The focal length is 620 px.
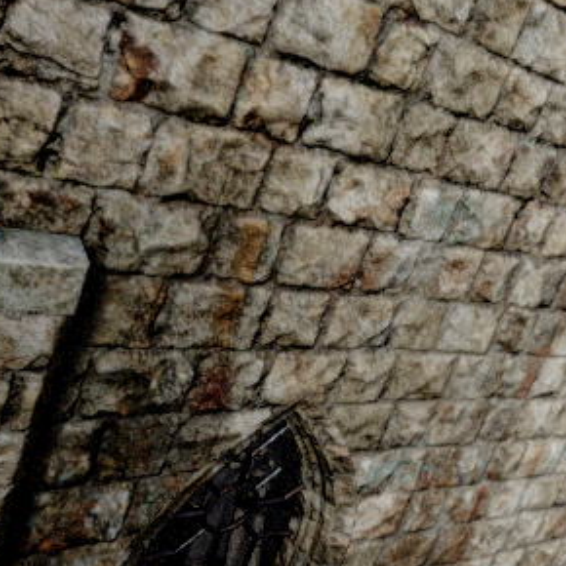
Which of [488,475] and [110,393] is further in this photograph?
[488,475]

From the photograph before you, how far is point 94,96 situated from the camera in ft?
10.2

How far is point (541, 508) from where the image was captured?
712 centimetres

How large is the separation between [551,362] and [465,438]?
1.10 meters

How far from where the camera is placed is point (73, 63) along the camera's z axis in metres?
2.98

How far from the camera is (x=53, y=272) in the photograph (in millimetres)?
3132

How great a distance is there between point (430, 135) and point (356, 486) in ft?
10.1

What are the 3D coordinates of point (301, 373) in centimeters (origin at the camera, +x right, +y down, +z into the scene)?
(17, 61, 467)

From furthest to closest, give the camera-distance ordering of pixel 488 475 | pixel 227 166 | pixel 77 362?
pixel 488 475, pixel 77 362, pixel 227 166

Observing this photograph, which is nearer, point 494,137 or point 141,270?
point 141,270

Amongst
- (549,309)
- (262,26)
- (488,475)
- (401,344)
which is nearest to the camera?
(262,26)

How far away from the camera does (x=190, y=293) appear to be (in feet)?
12.9

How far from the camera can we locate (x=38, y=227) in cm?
334

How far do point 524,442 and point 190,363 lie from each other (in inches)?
152

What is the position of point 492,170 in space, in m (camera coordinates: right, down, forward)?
(1.58, -0.84, 4.44)

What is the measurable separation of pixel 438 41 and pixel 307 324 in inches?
82.8

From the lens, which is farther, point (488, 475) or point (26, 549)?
point (488, 475)

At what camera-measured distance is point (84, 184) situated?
10.9ft

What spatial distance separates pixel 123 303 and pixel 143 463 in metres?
1.22

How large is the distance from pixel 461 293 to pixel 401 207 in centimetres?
113

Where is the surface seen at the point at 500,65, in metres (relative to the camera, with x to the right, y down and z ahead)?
(1.50, -1.49, 3.96)

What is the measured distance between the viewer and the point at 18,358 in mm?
3309

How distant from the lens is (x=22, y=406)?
346cm
